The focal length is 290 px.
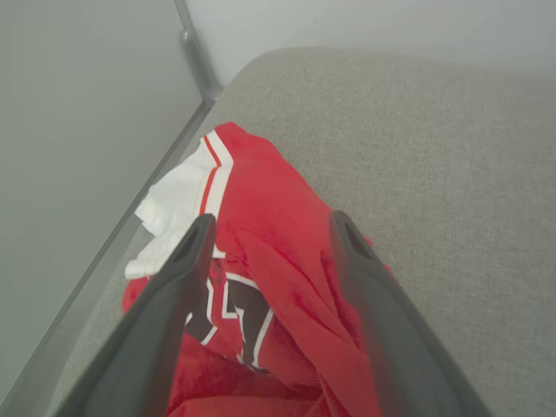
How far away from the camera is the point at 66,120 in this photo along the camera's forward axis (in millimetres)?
409

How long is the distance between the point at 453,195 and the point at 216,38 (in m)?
0.600

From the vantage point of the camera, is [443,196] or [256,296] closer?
[256,296]

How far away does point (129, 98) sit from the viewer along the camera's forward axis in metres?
0.500

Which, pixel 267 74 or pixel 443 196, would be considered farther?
pixel 267 74

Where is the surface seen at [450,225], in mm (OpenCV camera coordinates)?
(138, 14, 224)

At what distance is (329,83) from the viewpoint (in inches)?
13.56

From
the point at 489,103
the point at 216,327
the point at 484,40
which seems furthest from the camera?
the point at 484,40

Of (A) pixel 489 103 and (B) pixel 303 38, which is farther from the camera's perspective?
(B) pixel 303 38

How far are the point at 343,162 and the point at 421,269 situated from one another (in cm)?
11.9

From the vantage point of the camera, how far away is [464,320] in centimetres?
19.0

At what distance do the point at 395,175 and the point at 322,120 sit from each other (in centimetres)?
10.2

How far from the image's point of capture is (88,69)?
16.43 inches

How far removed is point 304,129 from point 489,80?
235 millimetres

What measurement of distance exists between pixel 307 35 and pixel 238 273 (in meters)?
0.522

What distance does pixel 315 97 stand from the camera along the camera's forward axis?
1.082 feet

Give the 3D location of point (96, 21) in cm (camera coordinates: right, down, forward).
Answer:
(-26.8, -27.6, 40.4)

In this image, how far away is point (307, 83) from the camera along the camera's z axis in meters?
0.347

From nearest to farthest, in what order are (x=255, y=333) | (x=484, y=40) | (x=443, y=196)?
(x=255, y=333), (x=443, y=196), (x=484, y=40)

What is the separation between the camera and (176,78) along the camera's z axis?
0.585 m

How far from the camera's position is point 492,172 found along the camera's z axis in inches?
9.64

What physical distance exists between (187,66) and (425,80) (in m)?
0.489

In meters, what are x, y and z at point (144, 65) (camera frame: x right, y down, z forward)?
(-0.242, -0.259, 0.506)
